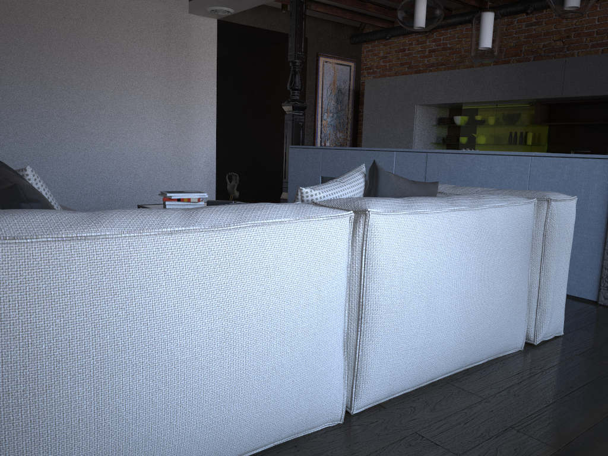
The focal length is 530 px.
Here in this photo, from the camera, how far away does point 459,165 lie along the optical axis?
144 inches

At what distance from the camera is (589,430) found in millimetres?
1611

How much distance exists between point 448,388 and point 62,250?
1388 millimetres

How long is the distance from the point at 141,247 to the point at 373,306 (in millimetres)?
759

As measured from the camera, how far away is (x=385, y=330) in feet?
5.37

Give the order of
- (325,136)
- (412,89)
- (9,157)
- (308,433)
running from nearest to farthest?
(308,433), (9,157), (412,89), (325,136)

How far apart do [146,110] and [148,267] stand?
5.66m

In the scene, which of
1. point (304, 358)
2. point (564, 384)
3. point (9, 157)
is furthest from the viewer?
point (9, 157)

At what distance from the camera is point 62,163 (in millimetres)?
5845

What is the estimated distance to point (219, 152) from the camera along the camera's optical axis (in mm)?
9919

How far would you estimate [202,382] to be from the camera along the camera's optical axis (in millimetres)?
1210

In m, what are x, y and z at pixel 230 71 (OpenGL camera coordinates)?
(-1.31, 2.86, -9.41)

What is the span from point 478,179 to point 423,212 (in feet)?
6.55

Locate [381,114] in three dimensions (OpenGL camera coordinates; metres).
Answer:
(1.06, 1.60, -7.23)

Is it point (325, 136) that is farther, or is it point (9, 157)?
point (325, 136)

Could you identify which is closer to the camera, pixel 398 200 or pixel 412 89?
pixel 398 200

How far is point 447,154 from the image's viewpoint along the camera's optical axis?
12.2 feet

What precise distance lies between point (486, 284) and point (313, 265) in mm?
822

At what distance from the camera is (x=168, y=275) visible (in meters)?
1.16

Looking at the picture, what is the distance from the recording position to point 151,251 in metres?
1.14

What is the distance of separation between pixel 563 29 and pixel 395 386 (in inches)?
225

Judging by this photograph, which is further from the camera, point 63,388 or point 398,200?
point 398,200

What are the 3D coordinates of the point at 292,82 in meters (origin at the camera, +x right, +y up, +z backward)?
(-0.12, 1.50, -5.31)
